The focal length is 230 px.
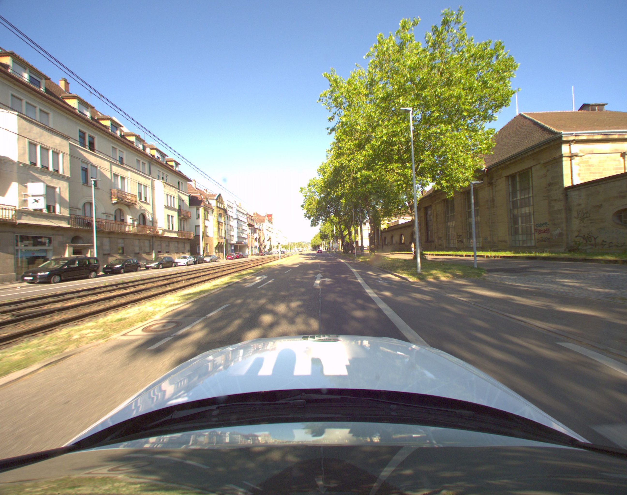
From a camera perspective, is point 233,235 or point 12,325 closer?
point 12,325

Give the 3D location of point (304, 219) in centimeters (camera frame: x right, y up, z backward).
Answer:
(-285, 571, -5069)

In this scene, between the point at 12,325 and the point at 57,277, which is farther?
the point at 57,277

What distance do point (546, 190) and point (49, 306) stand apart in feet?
92.8

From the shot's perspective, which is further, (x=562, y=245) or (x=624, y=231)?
(x=562, y=245)

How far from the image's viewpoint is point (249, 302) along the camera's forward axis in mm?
7060

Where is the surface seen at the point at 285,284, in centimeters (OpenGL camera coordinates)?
(-149, -176, -1094)

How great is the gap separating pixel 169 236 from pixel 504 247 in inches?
1710

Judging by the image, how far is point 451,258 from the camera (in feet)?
72.7

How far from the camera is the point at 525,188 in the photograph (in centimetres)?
1936

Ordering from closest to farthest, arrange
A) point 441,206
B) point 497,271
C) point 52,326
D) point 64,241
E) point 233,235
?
1. point 52,326
2. point 497,271
3. point 64,241
4. point 441,206
5. point 233,235

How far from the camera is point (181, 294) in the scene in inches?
337

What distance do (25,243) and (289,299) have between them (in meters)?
25.5

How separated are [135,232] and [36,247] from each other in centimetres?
1108

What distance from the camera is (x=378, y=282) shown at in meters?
11.4

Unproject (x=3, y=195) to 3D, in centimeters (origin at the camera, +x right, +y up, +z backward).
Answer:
(-2335, 375, -1746)

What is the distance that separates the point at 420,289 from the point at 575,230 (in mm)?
14879

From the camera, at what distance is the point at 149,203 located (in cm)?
3378

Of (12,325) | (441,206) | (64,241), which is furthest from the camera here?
(441,206)

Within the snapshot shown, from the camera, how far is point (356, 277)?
13.3 metres

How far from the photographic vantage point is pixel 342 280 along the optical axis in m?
12.1

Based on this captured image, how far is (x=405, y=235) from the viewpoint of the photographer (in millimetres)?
43934

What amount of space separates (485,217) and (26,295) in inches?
1313
